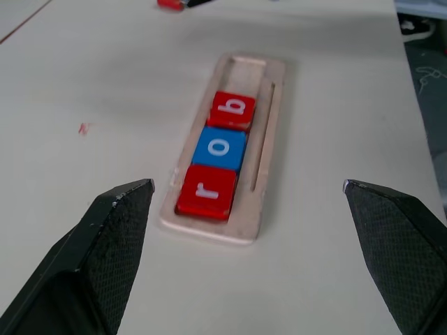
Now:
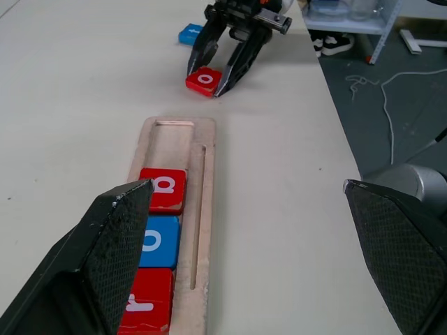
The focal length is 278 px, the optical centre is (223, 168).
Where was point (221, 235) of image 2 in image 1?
[281, 157]
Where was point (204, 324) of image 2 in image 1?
[259, 219]
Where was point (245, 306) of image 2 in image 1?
[296, 214]
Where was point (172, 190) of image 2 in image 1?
[241, 112]
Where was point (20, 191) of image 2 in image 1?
[112, 97]
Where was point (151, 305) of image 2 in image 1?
[216, 193]
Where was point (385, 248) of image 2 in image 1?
on the gripper
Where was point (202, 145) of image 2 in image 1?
[271, 82]
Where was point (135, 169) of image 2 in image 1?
[209, 94]
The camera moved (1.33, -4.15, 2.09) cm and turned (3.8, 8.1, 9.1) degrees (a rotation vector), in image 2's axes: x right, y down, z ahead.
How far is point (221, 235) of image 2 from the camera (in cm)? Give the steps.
Same point in image 1: (281, 157)
Lens distortion: small
With the camera's turn undone = (281, 157) rotated by (-3.8, -8.1, -9.1) degrees = (240, 170)
Shift in y = 170 − 235 = -65 px
Pixels from centre = 170 − 168 = 2 px
Depth = (focal length × move down − pixels from centre × move ahead) ÷ shift = (278 × (-4.15) − 2 × 2.09) ÷ (-65) = (-1153.7 − 4.18) ÷ (-65) = -1157.88 ÷ (-65) = 17.8 cm
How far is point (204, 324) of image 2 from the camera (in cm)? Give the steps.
Same point in image 1: (259, 219)
Lens distortion: small
With the camera's turn undone = (259, 219) rotated by (-3.8, -8.1, -9.1) degrees = (229, 234)
Shift in y = 234 − 324 = -90 px
Pixels from centre = 234 − 168 = 66 px
Depth = (focal length × move down − pixels from centre × move ahead) ÷ shift = (278 × (-4.15) − 66 × 2.09) ÷ (-90) = (-1153.7 − 137.94) ÷ (-90) = -1291.64 ÷ (-90) = 14.4 cm
